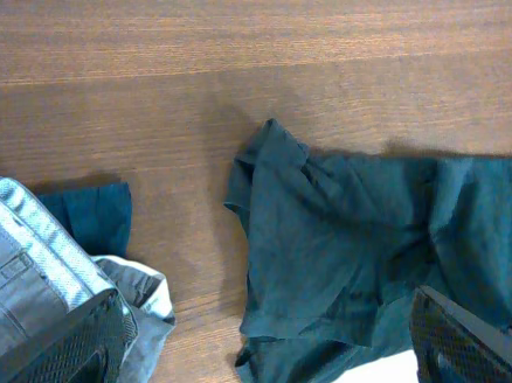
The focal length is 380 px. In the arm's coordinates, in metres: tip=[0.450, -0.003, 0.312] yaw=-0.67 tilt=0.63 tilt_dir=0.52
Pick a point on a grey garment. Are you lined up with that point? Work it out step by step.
Grey garment: pixel (140, 281)
Going straight down, the gripper lands at: (189, 241)
Offset right in the picture ≈ -0.046 m
Offset up in the picture ≈ -0.037 m
Picture right, in the arm's axes = (cos(yaw), sin(yaw)) = (cos(-0.67), sin(-0.67)) = (0.784, -0.621)
Picture up, in the arm's axes = (-sin(yaw), cos(yaw)) = (0.621, 0.784)
Move = offset right × picture right + offset up × picture up = -0.046 × (0.784, -0.621) + (-0.037) × (0.621, 0.784) = (-0.059, 0.000) m
Target = tip + move = (0.450, -0.003) + (-0.059, 0.000) = (0.391, -0.003) m
Distance to move = √((-0.059)² + 0.000²) = 0.059 m
Lined up (within 0.02 m)? 0.059 ≥ 0.02, so no
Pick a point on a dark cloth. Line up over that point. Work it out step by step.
Dark cloth: pixel (90, 209)
Going straight down, the gripper lands at: (189, 241)
Offset right in the picture ≈ -0.095 m
Offset up in the picture ≈ 0.032 m
Picture right, in the arm's axes = (cos(yaw), sin(yaw)) = (cos(-0.67), sin(-0.67)) = (0.784, -0.621)
Picture up, in the arm's axes = (-sin(yaw), cos(yaw)) = (0.621, 0.784)
Move = offset right × picture right + offset up × picture up = -0.095 × (0.784, -0.621) + 0.032 × (0.621, 0.784) = (-0.055, 0.084) m
Target = tip + move = (0.450, -0.003) + (-0.055, 0.084) = (0.395, 0.081) m
Distance to move = √((-0.055)² + 0.084²) = 0.100 m
Lined up already (within 0.02 m)? 0.100 ≥ 0.02, so no
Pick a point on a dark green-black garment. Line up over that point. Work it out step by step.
Dark green-black garment: pixel (368, 227)
Going straight down, the gripper lands at: (189, 241)
Offset right in the picture ≈ 0.200 m
Offset up in the picture ≈ 0.016 m
Picture right, in the arm's axes = (cos(yaw), sin(yaw)) = (cos(-0.67), sin(-0.67)) = (0.784, -0.621)
Picture up, in the arm's axes = (-sin(yaw), cos(yaw)) = (0.621, 0.784)
Move = offset right × picture right + offset up × picture up = 0.200 × (0.784, -0.621) + 0.016 × (0.621, 0.784) = (0.167, -0.112) m
Target = tip + move = (0.450, -0.003) + (0.167, -0.112) = (0.617, -0.115) m
Distance to move = √(0.167² + (-0.112)²) = 0.201 m
Lined up already (within 0.02 m)? 0.201 ≥ 0.02, so no
